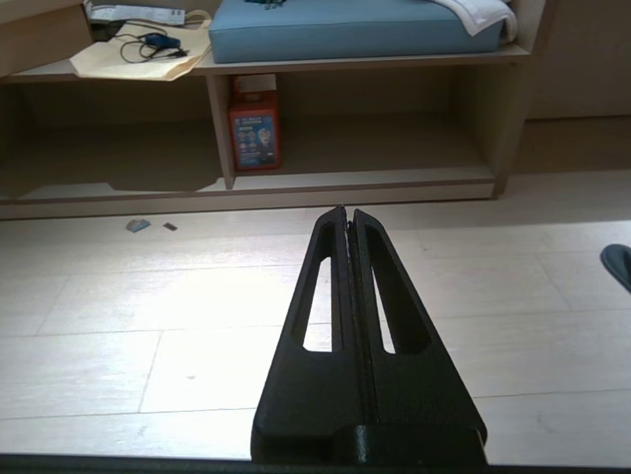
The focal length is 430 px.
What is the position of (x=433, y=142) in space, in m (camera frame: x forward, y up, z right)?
(1.426, 0.314, 0.392)

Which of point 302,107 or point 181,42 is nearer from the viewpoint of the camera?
point 181,42

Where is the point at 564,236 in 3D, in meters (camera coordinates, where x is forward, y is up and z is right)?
(1.162, 0.001, 0.677)

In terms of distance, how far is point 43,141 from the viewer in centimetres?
150.3

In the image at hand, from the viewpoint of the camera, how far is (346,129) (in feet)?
4.970

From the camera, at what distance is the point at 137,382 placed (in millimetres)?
845

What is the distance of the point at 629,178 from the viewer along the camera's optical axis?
4.506 feet

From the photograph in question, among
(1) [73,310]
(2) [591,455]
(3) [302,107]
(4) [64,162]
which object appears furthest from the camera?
(3) [302,107]

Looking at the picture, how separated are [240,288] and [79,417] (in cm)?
42.0

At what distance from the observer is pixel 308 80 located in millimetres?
1537

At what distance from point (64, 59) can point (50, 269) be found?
0.550 metres

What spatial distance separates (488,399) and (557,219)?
66.0 centimetres

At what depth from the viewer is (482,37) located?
1041 mm

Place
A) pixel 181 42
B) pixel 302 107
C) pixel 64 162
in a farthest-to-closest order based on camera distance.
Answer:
pixel 302 107 > pixel 64 162 > pixel 181 42

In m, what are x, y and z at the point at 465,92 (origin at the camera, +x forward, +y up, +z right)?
(1.439, 0.484, 0.503)

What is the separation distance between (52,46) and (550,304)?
4.496 feet

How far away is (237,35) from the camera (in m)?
1.010

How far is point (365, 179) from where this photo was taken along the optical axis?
4.187ft

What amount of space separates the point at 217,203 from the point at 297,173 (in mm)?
256

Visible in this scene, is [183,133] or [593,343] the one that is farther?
[183,133]

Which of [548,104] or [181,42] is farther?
[548,104]

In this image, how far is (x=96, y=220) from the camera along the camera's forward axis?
4.160 ft

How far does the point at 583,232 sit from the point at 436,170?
433 mm
